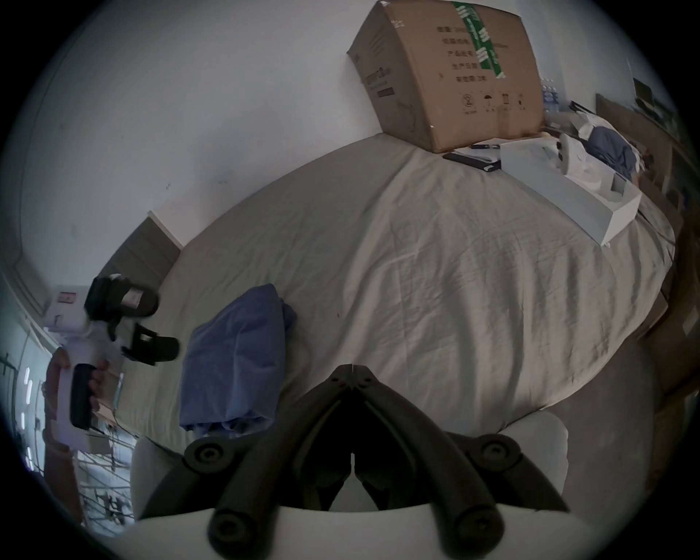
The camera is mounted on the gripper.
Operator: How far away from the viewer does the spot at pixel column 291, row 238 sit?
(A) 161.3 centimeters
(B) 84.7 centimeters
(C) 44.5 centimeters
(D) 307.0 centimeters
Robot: C
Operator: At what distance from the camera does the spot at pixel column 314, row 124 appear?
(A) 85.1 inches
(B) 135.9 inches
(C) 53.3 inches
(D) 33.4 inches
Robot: D
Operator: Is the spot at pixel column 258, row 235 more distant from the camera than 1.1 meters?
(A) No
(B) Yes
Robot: A
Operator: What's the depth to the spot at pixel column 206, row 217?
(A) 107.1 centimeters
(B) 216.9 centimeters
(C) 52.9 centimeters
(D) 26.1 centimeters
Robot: A
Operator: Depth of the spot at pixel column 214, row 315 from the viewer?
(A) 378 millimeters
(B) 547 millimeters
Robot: A
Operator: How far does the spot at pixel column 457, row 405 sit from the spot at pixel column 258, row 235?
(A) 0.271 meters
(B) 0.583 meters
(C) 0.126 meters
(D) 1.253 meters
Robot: B
